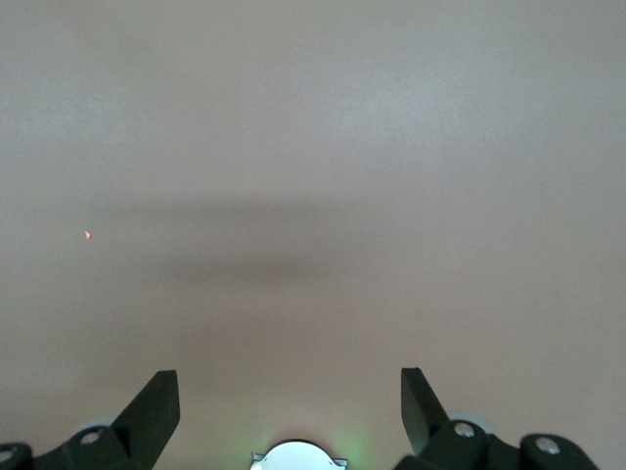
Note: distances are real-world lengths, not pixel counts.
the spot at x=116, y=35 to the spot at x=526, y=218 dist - 703 millimetres
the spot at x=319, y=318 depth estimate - 663 millimetres
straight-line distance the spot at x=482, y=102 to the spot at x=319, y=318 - 434 millimetres
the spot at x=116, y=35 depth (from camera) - 581 millimetres
